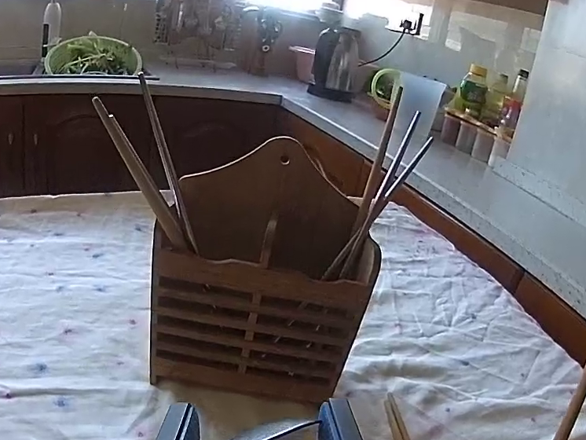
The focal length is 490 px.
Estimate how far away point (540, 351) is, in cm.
48.3
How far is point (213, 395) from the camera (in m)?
0.362
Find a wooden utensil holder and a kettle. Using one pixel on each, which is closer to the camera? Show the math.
Wooden utensil holder: pixel (236, 325), depth ≈ 33.1 cm
Kettle: pixel (336, 56), depth ≈ 135.6 cm
Comparison: 33.1 < 135.6
Closer to the camera: wooden utensil holder
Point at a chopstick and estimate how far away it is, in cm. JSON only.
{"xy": [179, 240], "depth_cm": 30.6}
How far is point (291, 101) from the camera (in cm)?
126.7
